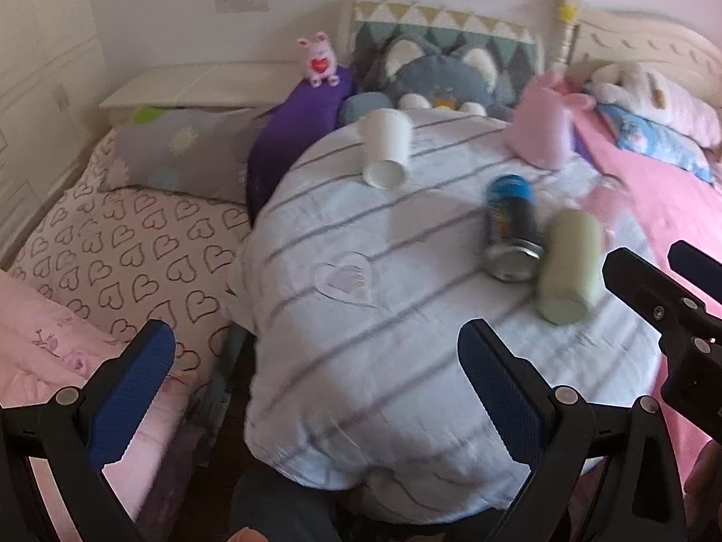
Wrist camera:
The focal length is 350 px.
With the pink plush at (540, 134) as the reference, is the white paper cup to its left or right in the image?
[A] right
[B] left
B
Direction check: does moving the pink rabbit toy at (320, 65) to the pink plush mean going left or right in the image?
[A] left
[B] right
B
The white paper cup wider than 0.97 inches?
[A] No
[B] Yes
B
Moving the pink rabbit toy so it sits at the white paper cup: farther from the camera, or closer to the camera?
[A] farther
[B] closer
B
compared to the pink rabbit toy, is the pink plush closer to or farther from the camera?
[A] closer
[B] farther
A
